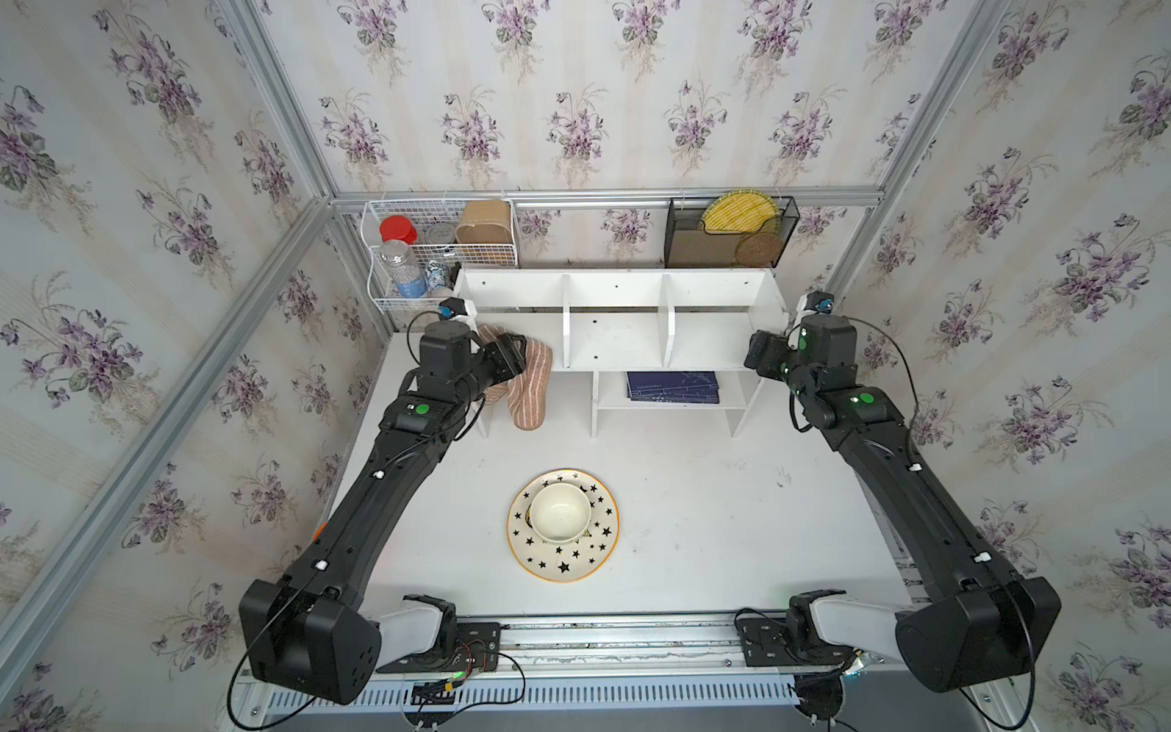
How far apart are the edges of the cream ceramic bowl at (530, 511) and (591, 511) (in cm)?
11.9
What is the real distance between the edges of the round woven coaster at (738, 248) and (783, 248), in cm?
10.0
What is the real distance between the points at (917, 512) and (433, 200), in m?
0.961
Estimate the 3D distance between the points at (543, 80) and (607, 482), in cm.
78.9
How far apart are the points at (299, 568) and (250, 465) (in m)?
0.483
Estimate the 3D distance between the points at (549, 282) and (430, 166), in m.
0.383
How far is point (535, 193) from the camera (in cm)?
98.7
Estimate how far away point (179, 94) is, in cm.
62.9
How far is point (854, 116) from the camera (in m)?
0.875
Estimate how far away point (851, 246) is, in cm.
107.1
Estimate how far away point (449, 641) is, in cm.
66.0
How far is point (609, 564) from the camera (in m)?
0.832
